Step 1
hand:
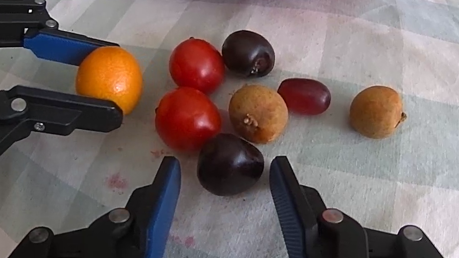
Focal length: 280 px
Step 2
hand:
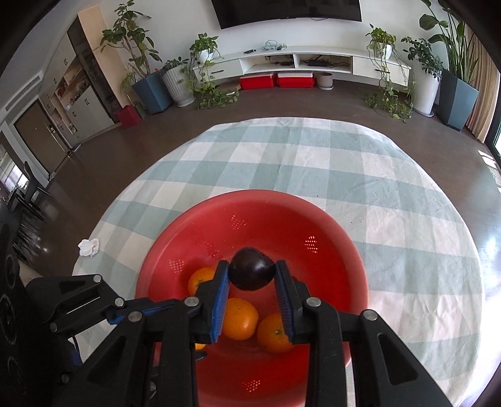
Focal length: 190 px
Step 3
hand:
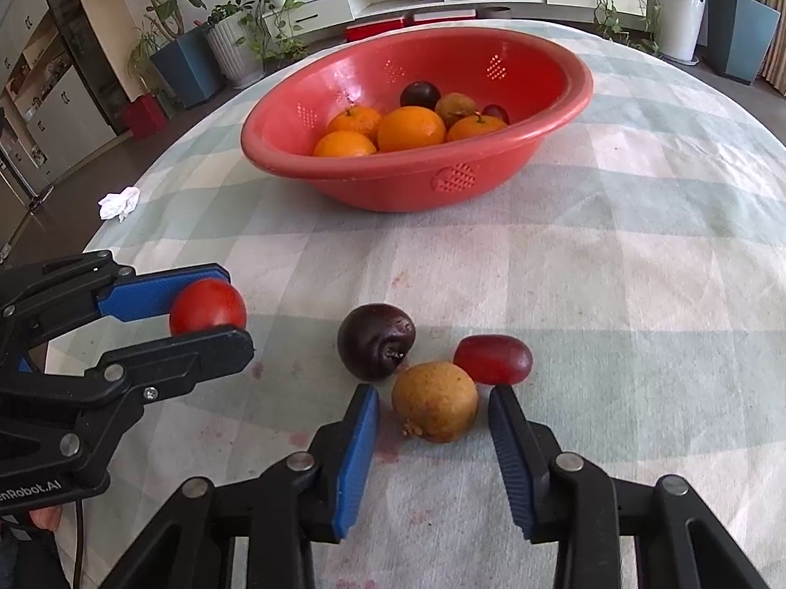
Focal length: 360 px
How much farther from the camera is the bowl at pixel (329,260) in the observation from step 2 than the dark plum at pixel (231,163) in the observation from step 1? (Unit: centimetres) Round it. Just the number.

4

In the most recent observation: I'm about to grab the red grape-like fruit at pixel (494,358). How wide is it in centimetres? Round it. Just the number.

2

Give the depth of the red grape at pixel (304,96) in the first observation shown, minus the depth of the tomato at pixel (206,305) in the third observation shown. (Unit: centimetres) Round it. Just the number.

2

